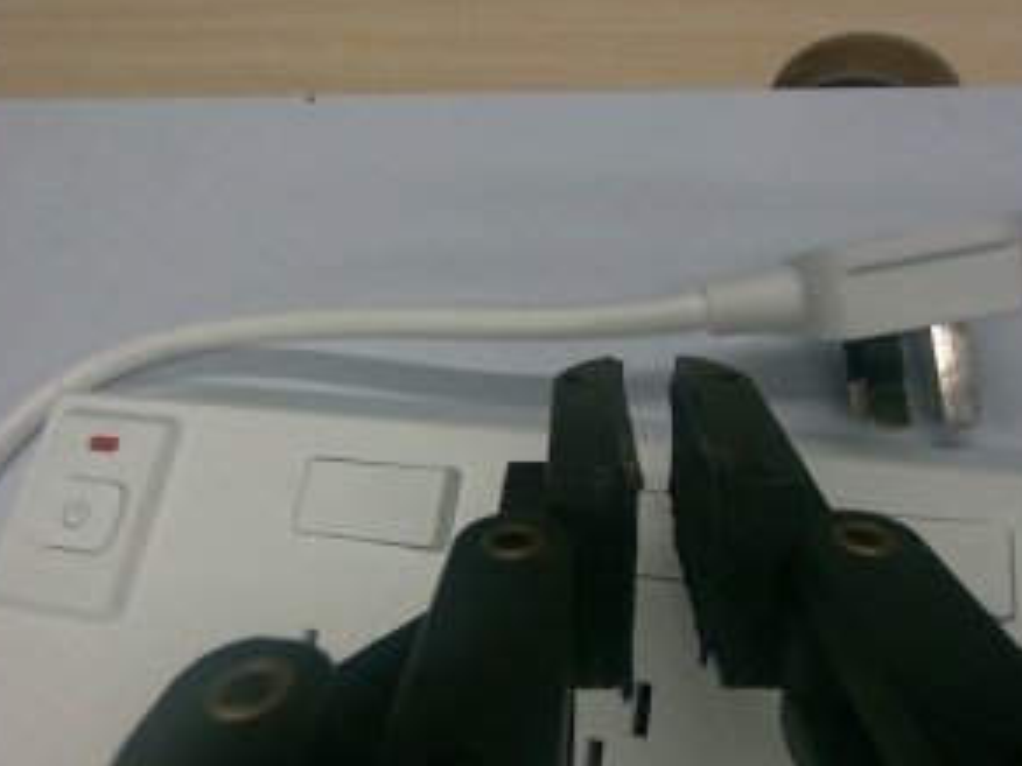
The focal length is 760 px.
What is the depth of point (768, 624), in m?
0.075
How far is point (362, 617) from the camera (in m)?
0.127
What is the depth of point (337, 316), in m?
0.156
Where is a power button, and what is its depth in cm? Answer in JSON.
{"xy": [78, 512], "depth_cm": 14.2}
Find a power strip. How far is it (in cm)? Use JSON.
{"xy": [218, 522], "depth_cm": 13.8}
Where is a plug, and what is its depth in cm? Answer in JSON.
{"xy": [883, 299], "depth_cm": 12.1}
